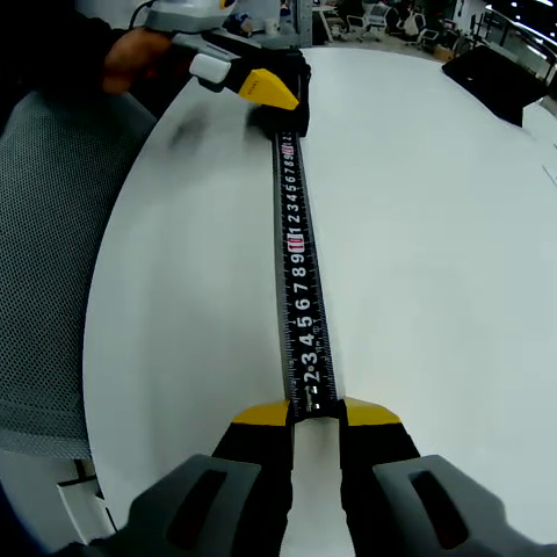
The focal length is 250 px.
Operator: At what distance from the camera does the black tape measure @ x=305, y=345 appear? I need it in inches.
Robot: I'd estimate 4.9 inches.
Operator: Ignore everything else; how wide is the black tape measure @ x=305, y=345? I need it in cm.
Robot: About 2.3 centimeters across.
